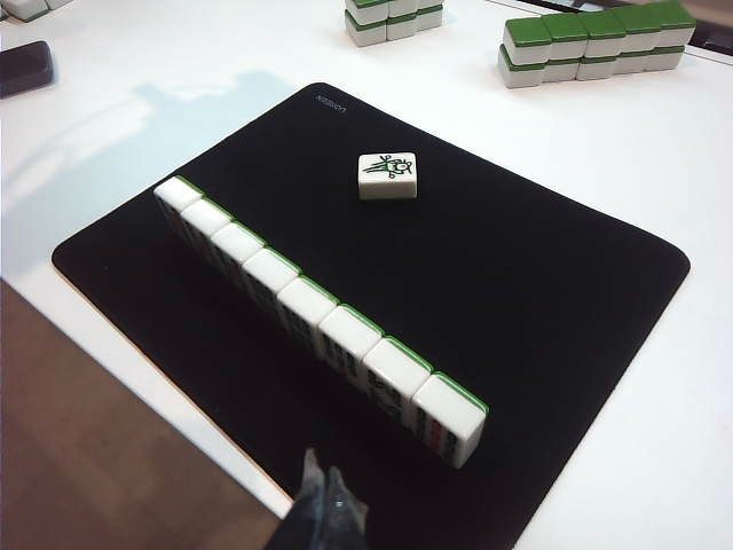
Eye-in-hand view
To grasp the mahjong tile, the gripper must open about 1.8 in.
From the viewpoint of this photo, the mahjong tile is 15.3 in away.
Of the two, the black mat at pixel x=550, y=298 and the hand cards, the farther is the black mat.
